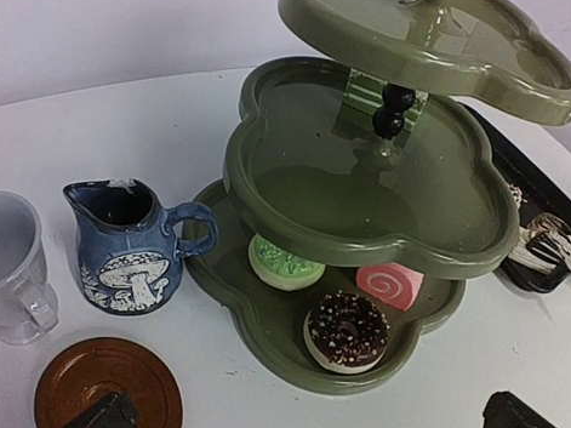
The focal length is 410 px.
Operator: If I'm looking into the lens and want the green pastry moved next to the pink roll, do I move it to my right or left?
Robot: left
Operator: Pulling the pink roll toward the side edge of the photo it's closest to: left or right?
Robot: right
